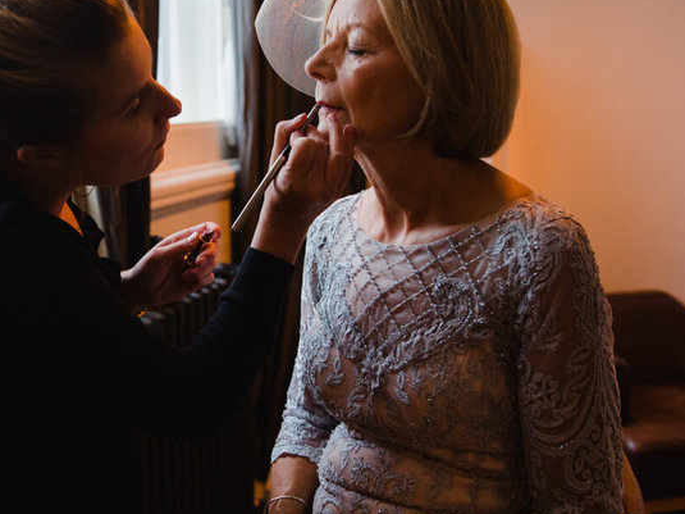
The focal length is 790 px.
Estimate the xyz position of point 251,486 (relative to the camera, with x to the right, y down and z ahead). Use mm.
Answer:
(-305, 761, 2628)

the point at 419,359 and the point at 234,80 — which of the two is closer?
the point at 419,359

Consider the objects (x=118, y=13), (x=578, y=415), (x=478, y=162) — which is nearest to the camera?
(x=118, y=13)

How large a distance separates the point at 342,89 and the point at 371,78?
5 cm

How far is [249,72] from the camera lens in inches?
107

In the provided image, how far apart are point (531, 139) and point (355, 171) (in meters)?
0.68

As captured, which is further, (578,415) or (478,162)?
(478,162)

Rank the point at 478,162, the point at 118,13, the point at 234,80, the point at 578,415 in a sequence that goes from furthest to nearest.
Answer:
the point at 234,80 → the point at 478,162 → the point at 578,415 → the point at 118,13

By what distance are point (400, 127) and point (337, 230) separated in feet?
0.83

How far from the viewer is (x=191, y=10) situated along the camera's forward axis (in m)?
2.91

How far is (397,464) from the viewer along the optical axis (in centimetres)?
117

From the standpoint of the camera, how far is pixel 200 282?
1.28 metres

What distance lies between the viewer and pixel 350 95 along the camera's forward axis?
3.90 ft

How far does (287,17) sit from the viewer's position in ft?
4.68

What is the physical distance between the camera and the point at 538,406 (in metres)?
1.06

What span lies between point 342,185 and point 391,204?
21 cm

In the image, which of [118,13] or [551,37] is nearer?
[118,13]

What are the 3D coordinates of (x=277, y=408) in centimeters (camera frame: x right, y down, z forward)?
(-24, 55, 292)

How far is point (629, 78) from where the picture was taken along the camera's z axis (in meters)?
3.08

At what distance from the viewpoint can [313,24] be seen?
4.63 feet

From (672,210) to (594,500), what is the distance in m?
2.33

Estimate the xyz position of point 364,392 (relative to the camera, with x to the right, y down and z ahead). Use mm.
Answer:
(29, 198, 1179)

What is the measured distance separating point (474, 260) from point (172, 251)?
46 cm
